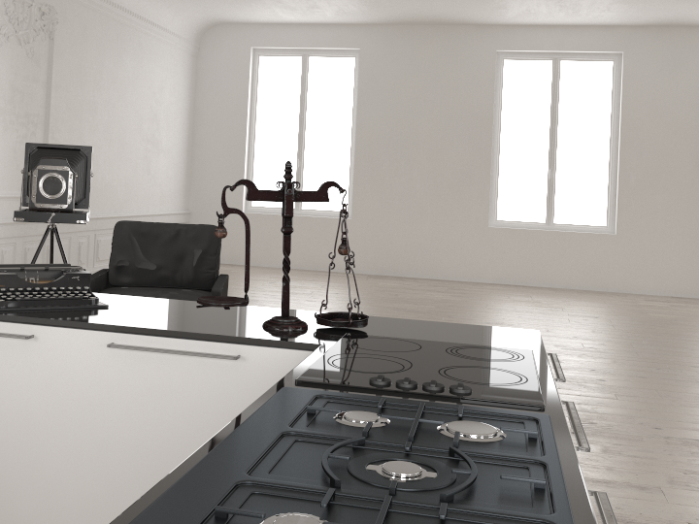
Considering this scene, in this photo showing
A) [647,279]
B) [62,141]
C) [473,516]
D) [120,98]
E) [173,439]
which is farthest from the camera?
[647,279]

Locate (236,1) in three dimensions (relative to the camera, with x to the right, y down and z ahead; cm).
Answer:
(-157, -362, 1157)

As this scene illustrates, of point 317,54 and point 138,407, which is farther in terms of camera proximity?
point 317,54

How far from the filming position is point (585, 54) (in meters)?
12.6

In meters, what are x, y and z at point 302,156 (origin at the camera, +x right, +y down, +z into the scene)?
(-0.74, -1.65, 13.36)

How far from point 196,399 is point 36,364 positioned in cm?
48

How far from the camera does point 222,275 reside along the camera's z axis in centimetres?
653

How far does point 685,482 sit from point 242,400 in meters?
2.75

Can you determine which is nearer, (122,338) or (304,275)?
(122,338)

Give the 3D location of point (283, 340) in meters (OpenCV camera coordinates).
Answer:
(-0.18, 0.21, 2.32)

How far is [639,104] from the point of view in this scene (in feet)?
40.5

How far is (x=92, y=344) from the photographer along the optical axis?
7.88 ft

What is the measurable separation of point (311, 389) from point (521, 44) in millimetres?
11619

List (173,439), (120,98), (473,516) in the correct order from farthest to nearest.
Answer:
1. (120,98)
2. (173,439)
3. (473,516)

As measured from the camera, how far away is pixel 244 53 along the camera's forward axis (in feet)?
43.5

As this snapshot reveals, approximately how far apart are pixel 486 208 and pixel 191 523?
1202cm

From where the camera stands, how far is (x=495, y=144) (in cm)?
1286

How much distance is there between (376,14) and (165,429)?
1053cm

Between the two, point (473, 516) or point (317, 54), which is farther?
point (317, 54)

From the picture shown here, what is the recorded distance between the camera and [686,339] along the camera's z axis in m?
8.64

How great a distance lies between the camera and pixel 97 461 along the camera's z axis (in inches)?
95.3

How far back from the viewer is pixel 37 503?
2.46 m

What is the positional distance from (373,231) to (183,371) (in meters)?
10.8
